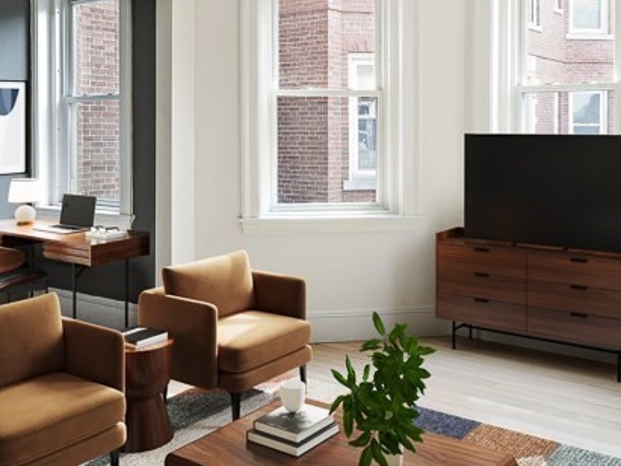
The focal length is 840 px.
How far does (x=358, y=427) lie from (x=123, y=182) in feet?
12.6

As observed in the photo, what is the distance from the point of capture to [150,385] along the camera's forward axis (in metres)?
3.55

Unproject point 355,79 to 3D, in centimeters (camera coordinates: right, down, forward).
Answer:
(29, -102, 553)

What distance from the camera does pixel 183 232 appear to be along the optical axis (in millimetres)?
5138

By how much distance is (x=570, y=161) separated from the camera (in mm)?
4815

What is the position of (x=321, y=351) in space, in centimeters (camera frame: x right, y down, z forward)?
(6, 74, 529)

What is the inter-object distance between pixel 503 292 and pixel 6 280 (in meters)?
3.40

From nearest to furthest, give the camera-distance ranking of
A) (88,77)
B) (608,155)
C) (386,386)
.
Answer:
1. (386,386)
2. (608,155)
3. (88,77)

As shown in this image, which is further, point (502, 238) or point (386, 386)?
point (502, 238)

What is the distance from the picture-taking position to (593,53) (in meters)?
5.10

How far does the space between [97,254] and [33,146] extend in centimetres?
187

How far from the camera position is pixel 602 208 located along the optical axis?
15.5 feet

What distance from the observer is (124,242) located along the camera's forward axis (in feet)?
17.5

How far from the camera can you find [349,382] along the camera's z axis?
2547 millimetres

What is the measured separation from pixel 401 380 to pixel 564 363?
283 centimetres

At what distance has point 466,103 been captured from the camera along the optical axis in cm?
545

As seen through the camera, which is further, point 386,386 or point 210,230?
point 210,230

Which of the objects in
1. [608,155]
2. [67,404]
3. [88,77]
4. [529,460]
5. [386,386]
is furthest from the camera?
[88,77]

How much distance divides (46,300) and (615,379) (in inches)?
123

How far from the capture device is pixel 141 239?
5454 millimetres

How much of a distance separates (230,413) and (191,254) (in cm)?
134

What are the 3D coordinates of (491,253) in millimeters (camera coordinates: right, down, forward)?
(1080, 117, 5074)
